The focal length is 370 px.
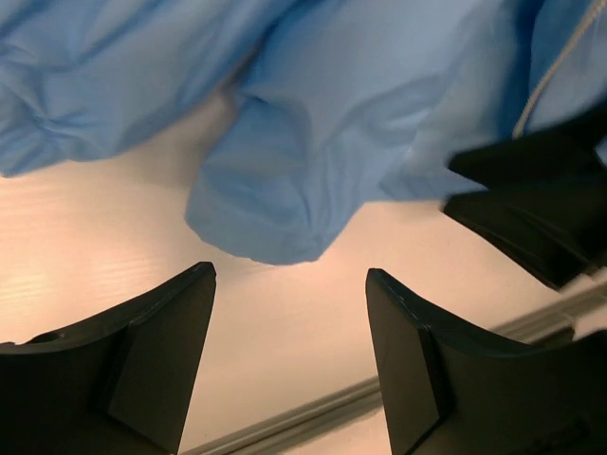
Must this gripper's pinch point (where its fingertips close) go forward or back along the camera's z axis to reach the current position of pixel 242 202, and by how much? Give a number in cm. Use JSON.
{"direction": "forward", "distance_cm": 5.0}

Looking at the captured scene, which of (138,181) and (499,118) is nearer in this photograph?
(138,181)

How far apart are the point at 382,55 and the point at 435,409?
160mm

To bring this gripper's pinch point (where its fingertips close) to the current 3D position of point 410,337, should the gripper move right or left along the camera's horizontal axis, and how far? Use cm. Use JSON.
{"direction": "right", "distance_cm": 3.2}

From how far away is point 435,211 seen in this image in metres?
0.352

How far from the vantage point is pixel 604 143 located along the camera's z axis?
0.759ft

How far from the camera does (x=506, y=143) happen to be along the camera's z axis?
252mm

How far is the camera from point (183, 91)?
7.14 inches

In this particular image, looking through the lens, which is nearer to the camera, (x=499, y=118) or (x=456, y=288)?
(x=499, y=118)

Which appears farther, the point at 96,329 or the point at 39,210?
the point at 39,210

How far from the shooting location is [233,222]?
7.95 inches

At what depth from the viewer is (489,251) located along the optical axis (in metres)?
0.415

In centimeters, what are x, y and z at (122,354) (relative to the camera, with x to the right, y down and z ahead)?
(-3.7, 2.5, 7.6)

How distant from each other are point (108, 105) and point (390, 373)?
0.167m

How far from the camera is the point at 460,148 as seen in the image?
33.7 centimetres

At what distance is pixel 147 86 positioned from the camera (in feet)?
0.567

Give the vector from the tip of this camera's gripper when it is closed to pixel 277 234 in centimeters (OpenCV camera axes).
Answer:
(-0.9, -1.5, 6.3)

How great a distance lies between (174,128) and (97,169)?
1.94 inches

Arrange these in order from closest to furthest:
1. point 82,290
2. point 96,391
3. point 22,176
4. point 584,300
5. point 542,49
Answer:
point 96,391
point 22,176
point 82,290
point 542,49
point 584,300

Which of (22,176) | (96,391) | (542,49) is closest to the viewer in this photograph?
(96,391)

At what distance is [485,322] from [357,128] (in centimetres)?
36.3

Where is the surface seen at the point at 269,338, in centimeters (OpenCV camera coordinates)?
(-2.8, 8.9, 30.6)

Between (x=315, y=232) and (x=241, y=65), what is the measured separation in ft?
0.369

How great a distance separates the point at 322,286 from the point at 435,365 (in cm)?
24.3

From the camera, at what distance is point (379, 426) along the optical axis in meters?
0.414

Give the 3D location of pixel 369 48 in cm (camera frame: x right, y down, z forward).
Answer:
(3.1, -8.7, 17.7)

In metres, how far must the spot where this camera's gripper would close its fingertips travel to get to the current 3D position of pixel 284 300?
0.157
